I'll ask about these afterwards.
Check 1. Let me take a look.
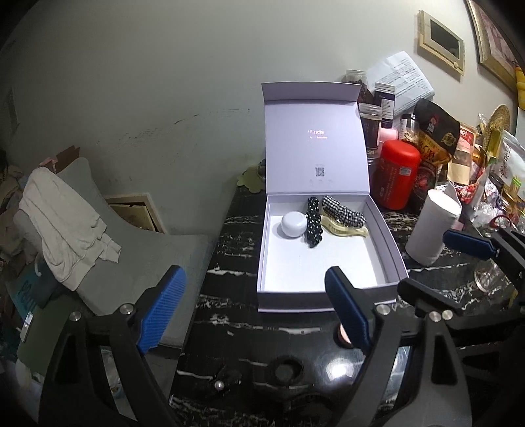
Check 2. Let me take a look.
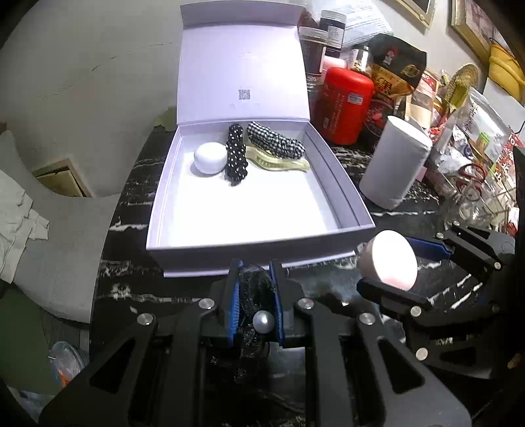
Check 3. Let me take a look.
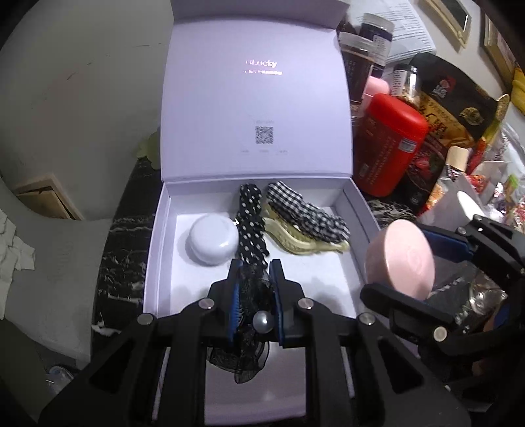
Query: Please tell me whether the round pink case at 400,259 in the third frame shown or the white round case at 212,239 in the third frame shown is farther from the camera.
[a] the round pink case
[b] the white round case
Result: b
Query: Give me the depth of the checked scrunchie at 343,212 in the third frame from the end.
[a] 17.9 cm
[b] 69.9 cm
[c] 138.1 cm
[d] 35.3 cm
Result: d
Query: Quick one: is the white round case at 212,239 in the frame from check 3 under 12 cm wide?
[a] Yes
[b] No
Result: a
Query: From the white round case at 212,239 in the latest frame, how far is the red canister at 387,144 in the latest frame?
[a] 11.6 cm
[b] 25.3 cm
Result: b
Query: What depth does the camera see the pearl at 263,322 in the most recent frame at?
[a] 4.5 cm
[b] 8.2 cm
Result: b
